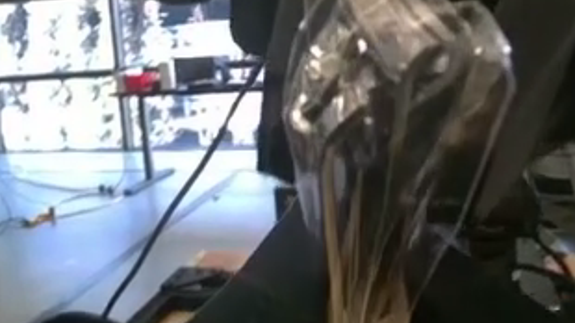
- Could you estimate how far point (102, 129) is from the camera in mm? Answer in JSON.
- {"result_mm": 5051}
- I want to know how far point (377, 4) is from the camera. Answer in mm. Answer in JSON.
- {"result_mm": 76}
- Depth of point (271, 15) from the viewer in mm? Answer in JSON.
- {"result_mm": 126}
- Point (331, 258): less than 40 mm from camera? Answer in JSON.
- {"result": false}
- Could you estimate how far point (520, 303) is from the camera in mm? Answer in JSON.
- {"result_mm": 69}
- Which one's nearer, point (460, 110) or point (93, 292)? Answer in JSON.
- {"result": "point (460, 110)"}
